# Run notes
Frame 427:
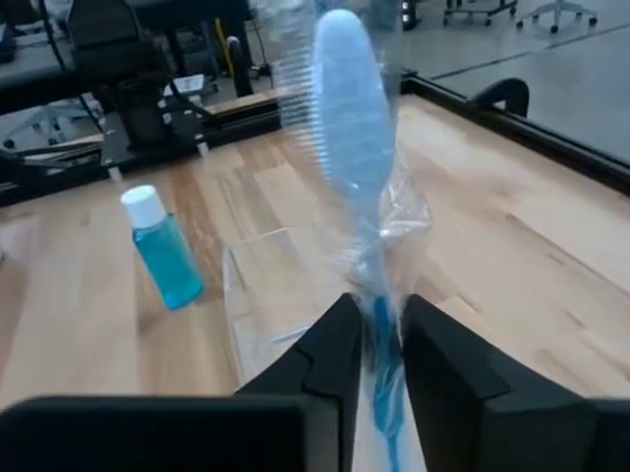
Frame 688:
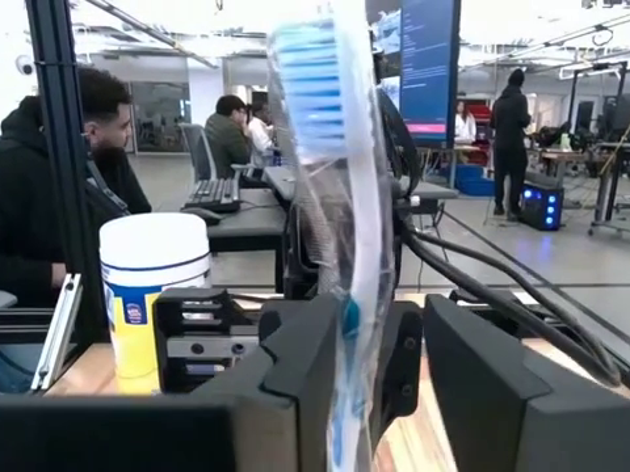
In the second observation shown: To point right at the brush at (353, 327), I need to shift one centimetre to the left and one centimetre down.
